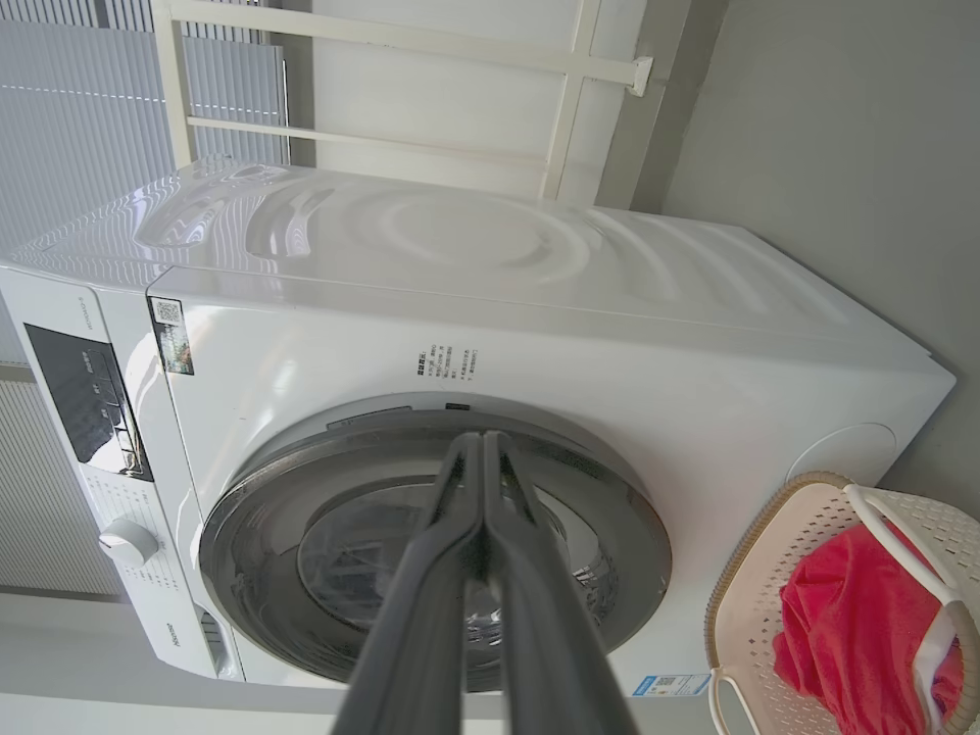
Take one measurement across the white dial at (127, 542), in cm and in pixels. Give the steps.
True size ≈ 5.3 cm
Edges: (109, 524), (145, 560)
Size in the image = √((145 - 109)² + (560 - 524)²) = 51 px
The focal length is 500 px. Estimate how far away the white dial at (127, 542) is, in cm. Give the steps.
Distance = focal length × true size / size in the image = 500 × 5.3 / 51 = 52.0 cm
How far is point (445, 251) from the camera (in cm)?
53.6
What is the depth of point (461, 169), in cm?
113.4
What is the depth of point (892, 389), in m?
0.420
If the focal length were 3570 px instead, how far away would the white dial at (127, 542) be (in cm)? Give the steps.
Distance = focal length × true size / size in the image = 3570 × 5.3 / 51 = 371.0 cm
